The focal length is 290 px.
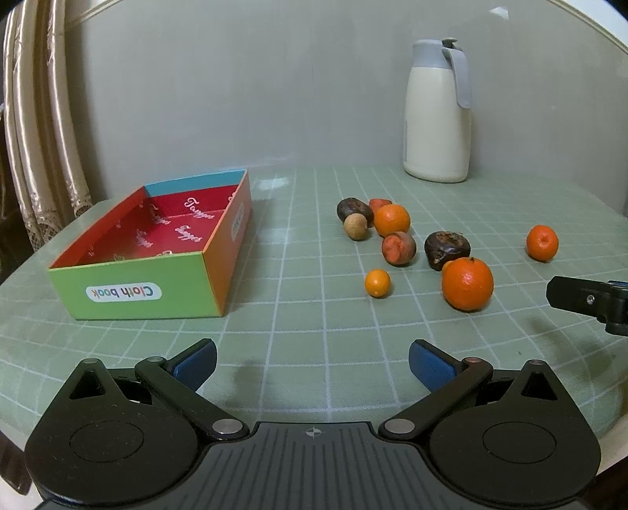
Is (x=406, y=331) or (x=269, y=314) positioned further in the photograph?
(x=269, y=314)

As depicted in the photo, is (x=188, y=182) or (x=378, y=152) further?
(x=378, y=152)

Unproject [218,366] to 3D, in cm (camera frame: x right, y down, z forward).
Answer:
(-6.1, 6.2, 17.6)

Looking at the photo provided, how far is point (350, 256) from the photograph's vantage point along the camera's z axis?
285mm

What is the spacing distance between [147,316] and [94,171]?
0.652m

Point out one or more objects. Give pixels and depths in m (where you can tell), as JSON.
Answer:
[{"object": "small kumquat", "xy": [377, 283], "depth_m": 0.221}, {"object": "reddish cut fruit", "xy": [398, 248], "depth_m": 0.252}, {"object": "open colourful box", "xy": [157, 251]}, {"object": "grey lid", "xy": [428, 55], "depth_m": 0.365}]

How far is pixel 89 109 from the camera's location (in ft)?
1.625

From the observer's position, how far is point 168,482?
0.039 meters

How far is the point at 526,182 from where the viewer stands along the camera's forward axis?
0.498m

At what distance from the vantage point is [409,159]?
49.4cm

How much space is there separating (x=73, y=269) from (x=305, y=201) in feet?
1.048

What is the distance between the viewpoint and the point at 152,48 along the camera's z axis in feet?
1.434

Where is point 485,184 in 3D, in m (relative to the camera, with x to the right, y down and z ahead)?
(0.328, -0.164, 0.472)

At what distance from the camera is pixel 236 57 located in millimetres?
468

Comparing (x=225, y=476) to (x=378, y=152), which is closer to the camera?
(x=225, y=476)

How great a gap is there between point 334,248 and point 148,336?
19.5cm

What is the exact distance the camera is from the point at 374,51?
1.502 ft

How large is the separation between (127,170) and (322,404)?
2.359 feet
